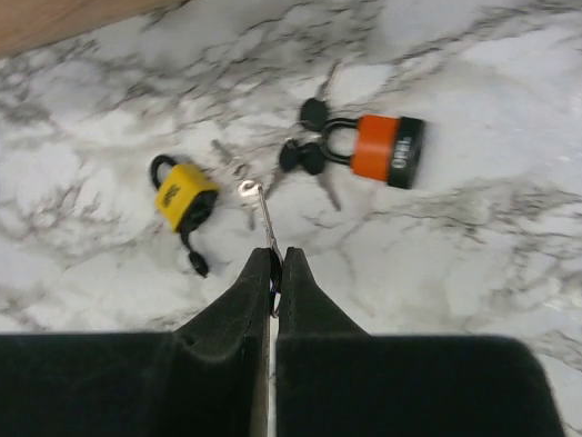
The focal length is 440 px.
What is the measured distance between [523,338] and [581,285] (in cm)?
4.9

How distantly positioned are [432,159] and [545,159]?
6.8 cm

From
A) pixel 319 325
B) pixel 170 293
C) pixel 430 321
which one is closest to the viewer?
pixel 319 325

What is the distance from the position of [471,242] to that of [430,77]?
0.114 m

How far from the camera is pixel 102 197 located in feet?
1.348

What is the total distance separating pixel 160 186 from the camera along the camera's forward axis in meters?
0.376

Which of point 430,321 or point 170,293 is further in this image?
point 170,293

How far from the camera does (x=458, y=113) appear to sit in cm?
28.1

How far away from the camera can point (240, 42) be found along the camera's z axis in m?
0.337

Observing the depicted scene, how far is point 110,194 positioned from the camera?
40.7cm

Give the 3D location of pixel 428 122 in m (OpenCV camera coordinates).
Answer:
(0.092, -0.064, 0.289)

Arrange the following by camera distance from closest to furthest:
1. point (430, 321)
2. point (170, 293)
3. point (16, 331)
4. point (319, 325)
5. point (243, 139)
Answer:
1. point (319, 325)
2. point (430, 321)
3. point (243, 139)
4. point (170, 293)
5. point (16, 331)

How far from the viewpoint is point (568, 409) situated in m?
0.275

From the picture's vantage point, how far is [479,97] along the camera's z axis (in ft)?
0.903

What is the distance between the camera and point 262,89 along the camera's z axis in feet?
1.097

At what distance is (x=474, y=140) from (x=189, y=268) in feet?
0.817

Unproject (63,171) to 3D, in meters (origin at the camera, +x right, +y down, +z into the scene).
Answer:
(-0.223, -0.046, 0.428)

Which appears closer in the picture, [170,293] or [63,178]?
[170,293]

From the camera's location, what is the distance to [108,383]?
1.30 inches

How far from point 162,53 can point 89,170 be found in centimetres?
13.4

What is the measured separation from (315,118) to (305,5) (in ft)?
0.276

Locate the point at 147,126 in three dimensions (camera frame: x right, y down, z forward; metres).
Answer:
(-0.126, -0.081, 0.381)

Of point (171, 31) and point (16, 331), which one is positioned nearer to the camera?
point (171, 31)
